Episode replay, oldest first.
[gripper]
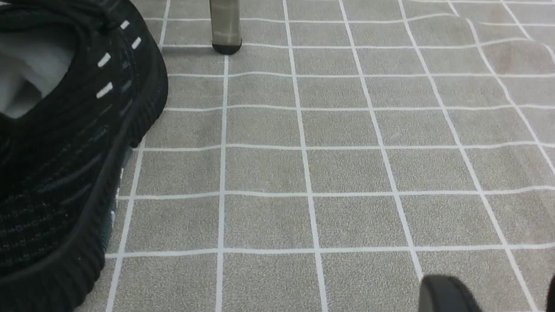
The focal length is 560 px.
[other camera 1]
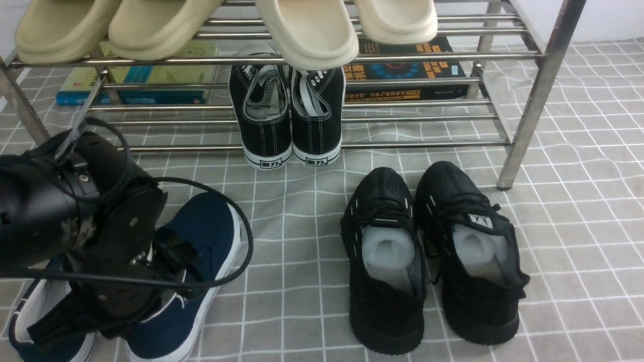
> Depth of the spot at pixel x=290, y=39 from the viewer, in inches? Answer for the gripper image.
16.8
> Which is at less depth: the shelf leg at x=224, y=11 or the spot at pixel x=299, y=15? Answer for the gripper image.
shelf leg at x=224, y=11
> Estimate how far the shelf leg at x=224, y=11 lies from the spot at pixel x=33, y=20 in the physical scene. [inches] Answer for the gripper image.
5.8
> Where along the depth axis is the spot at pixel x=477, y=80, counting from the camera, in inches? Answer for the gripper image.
15.0
